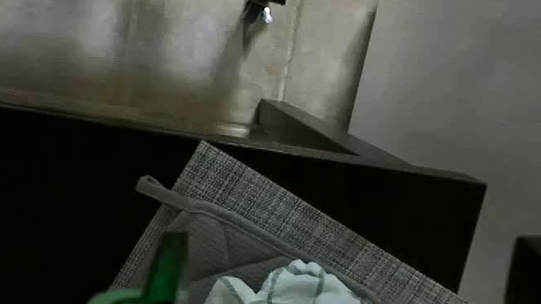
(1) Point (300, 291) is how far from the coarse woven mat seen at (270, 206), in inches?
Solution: Around 2.8 inches
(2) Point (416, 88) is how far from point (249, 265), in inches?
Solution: Around 24.3 inches
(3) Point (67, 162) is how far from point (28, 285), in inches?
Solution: Around 4.1 inches
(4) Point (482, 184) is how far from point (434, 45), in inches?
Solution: Around 19.5 inches
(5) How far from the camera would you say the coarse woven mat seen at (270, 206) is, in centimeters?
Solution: Around 46.9 centimeters
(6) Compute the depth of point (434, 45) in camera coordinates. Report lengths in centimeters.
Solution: Around 96.2 centimeters
